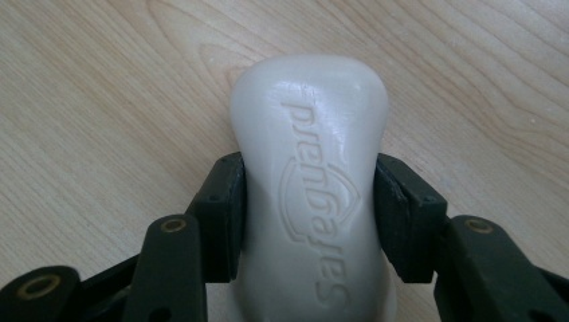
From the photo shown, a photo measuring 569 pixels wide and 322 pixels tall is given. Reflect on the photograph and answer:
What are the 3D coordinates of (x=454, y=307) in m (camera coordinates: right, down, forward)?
(0.037, 0.032, 0.062)

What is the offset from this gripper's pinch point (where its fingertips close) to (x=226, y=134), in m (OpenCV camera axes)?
(-0.031, -0.017, 0.001)

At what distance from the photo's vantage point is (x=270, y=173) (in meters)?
0.07

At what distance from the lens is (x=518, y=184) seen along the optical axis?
0.363 feet

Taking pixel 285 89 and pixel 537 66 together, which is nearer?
pixel 285 89

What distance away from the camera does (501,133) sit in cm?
11.3

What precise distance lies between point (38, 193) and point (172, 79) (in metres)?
0.07

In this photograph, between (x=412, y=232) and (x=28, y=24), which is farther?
(x=28, y=24)

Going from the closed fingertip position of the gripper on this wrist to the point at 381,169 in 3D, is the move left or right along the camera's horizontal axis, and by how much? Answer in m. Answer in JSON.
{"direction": "right", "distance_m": 0.019}

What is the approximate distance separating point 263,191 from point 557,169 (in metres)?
0.12

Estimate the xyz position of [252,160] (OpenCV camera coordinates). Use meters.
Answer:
(-0.008, 0.000, 0.076)

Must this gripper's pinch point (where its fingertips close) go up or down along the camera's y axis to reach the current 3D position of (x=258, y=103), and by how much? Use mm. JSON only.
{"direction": "up", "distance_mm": 21}

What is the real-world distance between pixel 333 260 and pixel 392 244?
0.02 meters

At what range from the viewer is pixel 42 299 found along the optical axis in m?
0.05

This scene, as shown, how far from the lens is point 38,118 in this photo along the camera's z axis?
115mm

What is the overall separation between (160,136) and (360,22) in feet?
0.30

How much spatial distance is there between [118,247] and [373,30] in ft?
0.43

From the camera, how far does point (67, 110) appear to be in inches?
4.55

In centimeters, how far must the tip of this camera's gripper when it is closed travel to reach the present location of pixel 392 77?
5.3

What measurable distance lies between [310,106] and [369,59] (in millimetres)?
59

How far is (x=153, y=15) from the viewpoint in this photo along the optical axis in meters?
0.12

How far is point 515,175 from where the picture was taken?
11.1 centimetres

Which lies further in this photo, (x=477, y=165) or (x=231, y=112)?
(x=477, y=165)

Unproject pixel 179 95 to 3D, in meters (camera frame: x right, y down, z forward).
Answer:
(-0.042, -0.026, 0.116)

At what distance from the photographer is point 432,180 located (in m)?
0.11
